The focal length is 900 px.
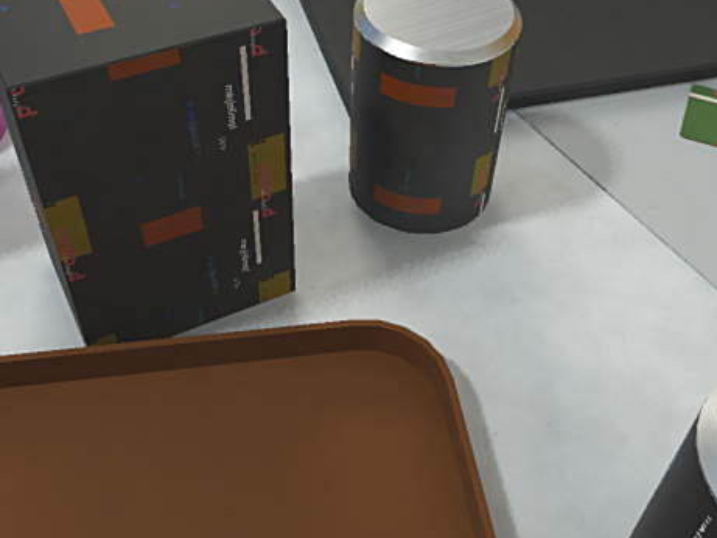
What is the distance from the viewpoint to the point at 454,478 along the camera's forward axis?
0.358 meters

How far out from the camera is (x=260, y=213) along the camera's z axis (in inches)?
14.74

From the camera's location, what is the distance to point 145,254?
1.178 ft

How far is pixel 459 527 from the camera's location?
34.4 centimetres

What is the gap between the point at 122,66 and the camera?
294mm

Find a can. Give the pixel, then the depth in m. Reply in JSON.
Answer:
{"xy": [428, 97], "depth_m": 0.380}

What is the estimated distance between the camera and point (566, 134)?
50.2cm

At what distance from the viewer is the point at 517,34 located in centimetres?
38.2

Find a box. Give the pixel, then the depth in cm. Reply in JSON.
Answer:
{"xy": [148, 129], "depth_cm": 31.7}

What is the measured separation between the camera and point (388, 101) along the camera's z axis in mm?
390
